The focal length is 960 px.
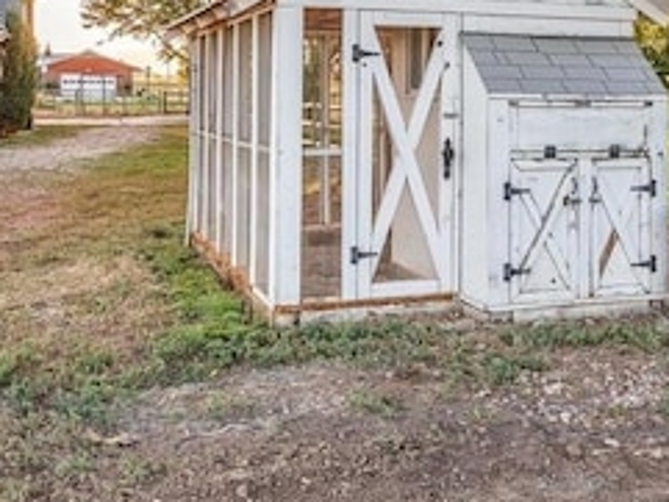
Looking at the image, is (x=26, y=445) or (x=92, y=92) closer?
(x=26, y=445)

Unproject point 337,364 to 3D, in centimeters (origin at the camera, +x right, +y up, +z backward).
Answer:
(3, -66, -580)

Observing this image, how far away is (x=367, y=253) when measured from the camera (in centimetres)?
668

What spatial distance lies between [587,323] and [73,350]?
335 centimetres

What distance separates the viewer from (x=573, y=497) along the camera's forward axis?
3896mm

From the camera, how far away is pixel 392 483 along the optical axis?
4065 mm

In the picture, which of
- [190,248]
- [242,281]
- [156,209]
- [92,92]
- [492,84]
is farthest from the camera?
[92,92]

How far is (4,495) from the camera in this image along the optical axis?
4.02 meters

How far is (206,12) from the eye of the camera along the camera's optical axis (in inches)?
310

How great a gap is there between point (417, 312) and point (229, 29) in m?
2.99

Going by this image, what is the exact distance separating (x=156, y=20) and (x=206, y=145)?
40.4ft

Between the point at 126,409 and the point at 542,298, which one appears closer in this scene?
the point at 126,409

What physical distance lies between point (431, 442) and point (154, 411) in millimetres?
1471

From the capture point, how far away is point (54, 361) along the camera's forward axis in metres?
5.87

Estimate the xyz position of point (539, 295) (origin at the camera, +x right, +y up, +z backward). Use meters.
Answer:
(1.42, -0.30, -6.58)

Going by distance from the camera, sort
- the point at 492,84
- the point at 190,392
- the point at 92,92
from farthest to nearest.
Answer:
the point at 92,92 → the point at 492,84 → the point at 190,392

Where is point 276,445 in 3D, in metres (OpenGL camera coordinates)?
(-0.25, -0.87, -4.55)

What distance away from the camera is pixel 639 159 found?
6.61m

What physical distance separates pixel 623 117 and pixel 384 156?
2497mm

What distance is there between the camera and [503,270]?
6.48 m

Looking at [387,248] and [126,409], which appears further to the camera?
[387,248]

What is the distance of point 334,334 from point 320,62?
4.30 m

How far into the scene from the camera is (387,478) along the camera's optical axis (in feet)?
13.5
